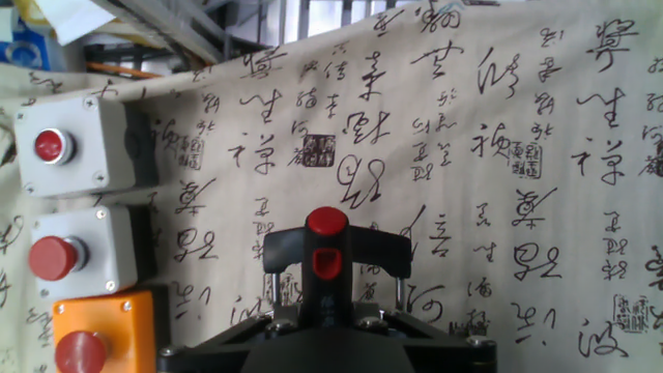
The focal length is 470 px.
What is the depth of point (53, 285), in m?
0.387
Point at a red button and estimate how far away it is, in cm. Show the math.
Pixel: (54, 254)
Edges: (35, 242), (66, 273)
Size in the image = √((66 - 35)² + (273 - 242)²) = 44 px
Physical size ≈ 3.4 cm
Distance = focal length · physical size / size in the image = 470 · 3.4 / 44 = 36.3 cm
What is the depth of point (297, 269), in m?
0.433
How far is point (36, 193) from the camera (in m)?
0.375
